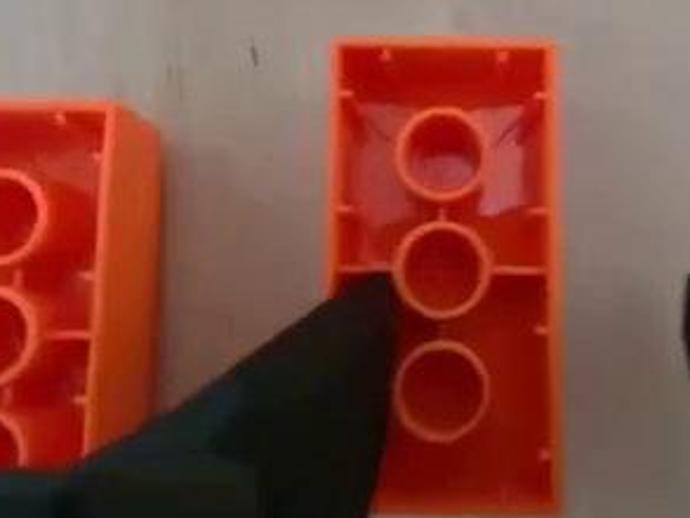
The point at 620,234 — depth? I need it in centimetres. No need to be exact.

12

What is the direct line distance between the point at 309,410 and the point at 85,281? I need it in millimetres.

54

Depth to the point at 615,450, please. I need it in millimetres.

117

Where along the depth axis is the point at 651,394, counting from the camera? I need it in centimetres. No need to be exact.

12

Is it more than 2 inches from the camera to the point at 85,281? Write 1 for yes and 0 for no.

1

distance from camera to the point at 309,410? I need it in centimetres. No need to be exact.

8

